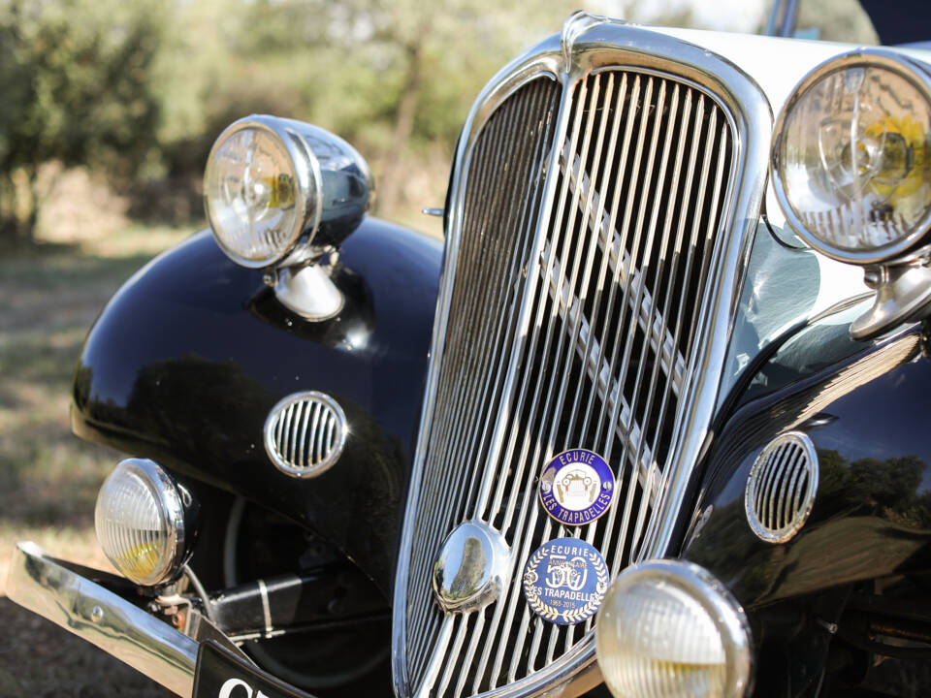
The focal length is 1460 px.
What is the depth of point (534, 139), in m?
1.719
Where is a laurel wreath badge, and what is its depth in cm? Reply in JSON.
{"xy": [564, 613], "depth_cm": 154.6}
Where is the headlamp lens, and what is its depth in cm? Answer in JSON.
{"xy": [253, 197], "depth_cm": 187.8}
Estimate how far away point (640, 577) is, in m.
1.390
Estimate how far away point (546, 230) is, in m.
1.675
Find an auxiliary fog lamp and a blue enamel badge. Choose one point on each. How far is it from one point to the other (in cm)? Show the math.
Auxiliary fog lamp: pixel (145, 522), depth ≈ 176.1 cm
Blue enamel badge: pixel (565, 581), depth ≈ 155.0 cm
Gap across the image ≈ 49.3 cm
Depth gap = 176.1 − 155.0 = 21.1 cm
Total distance = √(gap across the image² + depth gap²) = √(49.3² + 21.1²) = 53.6 cm
